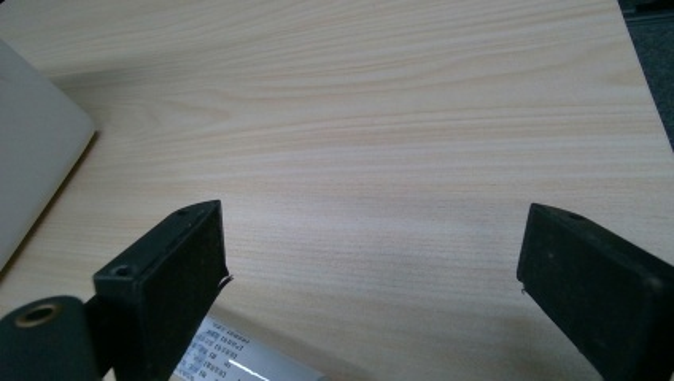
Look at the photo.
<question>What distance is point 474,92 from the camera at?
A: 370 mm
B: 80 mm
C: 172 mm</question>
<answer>C</answer>
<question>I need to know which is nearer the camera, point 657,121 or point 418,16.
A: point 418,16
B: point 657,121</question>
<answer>B</answer>
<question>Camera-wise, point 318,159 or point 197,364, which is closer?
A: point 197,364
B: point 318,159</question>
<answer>A</answer>
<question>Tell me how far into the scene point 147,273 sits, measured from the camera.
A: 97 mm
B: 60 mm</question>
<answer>B</answer>
